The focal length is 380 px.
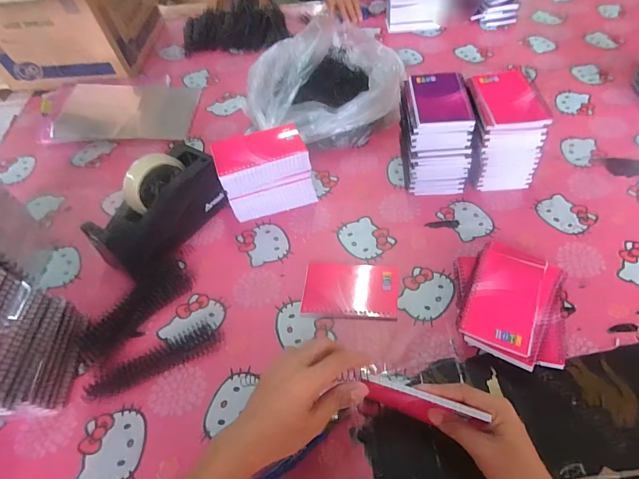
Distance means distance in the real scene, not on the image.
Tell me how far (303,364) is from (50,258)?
50.2cm

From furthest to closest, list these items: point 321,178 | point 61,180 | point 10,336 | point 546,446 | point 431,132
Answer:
point 61,180, point 321,178, point 431,132, point 10,336, point 546,446

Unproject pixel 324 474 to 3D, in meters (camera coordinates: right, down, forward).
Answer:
(0.007, 0.251, 0.395)

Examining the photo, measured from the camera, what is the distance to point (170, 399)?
1.550 ft

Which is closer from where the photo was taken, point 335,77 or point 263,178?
point 263,178

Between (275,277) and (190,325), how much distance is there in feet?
0.429

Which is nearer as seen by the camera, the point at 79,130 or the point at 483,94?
the point at 483,94

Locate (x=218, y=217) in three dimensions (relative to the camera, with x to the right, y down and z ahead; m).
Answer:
(-0.163, -0.035, 0.652)

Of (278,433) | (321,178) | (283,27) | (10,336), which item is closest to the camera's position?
(278,433)

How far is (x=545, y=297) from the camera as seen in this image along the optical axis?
0.451m

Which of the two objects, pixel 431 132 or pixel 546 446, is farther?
pixel 431 132

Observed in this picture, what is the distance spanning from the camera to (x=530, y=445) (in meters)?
0.330

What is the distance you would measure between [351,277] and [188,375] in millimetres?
245

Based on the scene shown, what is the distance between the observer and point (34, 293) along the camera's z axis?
47.4 cm

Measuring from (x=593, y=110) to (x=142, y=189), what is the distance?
832 millimetres

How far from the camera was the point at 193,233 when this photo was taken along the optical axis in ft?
2.068

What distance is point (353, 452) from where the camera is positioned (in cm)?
40.3

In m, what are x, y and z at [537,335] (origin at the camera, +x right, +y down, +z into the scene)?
(0.258, 0.114, 0.419)

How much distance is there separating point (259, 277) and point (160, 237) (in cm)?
15.5

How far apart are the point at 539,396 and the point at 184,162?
1.915 feet

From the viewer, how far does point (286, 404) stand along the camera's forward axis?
34.1cm

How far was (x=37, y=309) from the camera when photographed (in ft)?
1.559

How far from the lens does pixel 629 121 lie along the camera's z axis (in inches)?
27.13
